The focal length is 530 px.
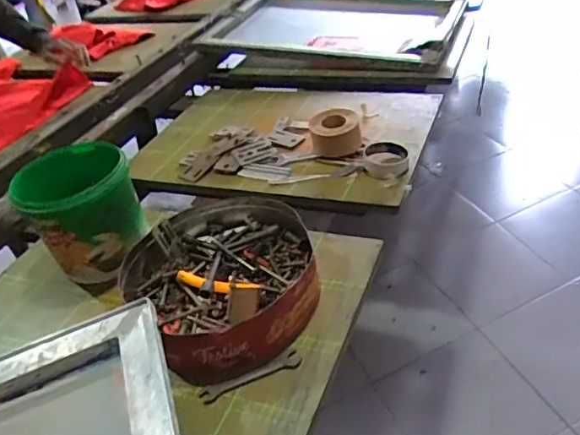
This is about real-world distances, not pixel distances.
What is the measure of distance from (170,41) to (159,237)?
0.98m

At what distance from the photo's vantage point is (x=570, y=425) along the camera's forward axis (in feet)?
4.72

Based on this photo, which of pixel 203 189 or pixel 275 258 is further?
pixel 203 189

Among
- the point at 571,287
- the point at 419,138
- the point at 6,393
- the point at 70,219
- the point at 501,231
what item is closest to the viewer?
the point at 6,393

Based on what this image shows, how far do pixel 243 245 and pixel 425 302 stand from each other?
3.972 ft

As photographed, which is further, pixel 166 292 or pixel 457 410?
pixel 457 410

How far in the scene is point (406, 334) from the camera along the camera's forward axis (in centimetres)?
179.9

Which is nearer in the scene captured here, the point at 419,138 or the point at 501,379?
the point at 419,138

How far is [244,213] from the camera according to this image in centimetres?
85.0

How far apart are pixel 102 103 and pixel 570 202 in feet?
5.87

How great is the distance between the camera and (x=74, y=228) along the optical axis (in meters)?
0.78

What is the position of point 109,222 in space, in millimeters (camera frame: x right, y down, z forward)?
(-263, 7, 801)

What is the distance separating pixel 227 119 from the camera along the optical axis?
1.21 meters

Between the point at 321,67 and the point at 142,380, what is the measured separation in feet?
3.26

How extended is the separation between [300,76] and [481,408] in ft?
3.50

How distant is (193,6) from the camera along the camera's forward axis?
1.94 m

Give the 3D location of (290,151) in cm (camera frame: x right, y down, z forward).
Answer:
(0.2, -12.9, 104.5)

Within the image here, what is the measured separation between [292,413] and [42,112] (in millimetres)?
1147

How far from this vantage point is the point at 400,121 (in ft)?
3.51

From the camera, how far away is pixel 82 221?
0.78 m

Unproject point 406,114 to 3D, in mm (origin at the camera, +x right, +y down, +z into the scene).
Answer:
(239, -212, 1076)

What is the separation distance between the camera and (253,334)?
0.65m

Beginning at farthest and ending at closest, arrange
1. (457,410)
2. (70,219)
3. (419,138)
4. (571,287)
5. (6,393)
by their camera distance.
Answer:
(571,287), (457,410), (419,138), (70,219), (6,393)
